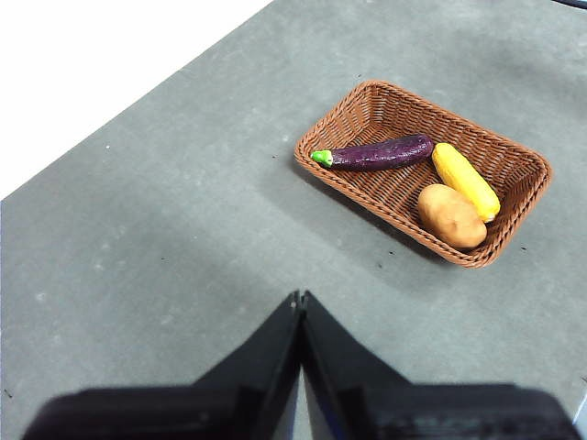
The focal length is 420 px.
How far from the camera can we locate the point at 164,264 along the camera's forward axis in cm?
57.5

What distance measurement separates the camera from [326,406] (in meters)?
0.084

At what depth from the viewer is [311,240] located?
570mm

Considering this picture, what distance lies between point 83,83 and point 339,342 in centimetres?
72.6

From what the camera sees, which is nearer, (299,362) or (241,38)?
(299,362)

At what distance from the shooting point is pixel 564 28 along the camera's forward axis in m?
0.761

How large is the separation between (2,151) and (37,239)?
0.146 meters

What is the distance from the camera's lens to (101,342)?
20.59 inches

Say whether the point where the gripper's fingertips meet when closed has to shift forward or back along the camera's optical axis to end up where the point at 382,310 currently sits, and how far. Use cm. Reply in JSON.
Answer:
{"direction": "forward", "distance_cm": 38.5}

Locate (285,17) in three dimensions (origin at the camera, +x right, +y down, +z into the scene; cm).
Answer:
(-3.1, -41.8, 86.1)

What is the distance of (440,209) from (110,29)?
57.3cm

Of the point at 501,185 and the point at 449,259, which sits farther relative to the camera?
the point at 501,185

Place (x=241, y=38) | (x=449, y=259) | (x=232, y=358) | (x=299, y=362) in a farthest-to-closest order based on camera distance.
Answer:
1. (x=241, y=38)
2. (x=449, y=259)
3. (x=299, y=362)
4. (x=232, y=358)

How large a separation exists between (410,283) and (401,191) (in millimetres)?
139

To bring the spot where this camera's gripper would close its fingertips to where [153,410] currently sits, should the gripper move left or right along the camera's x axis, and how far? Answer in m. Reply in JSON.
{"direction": "left", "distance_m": 0.020}

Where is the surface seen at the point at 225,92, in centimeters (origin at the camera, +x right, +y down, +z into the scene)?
(-13.6, -23.3, 75.6)

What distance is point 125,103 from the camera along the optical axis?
0.754 metres

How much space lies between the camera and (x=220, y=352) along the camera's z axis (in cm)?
50.1

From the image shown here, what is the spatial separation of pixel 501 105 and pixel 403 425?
2.382 ft

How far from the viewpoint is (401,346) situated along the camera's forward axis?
484 millimetres

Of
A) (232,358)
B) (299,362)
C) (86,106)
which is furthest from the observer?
(86,106)

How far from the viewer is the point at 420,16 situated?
2.696 feet

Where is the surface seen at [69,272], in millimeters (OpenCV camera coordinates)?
(-322, 72, 583)

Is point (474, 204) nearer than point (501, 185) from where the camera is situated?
Yes

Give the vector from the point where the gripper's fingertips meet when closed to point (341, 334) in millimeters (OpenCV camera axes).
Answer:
(9, -2, -23)

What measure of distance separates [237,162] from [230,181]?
3.7 centimetres

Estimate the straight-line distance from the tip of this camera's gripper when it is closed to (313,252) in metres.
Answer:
0.437
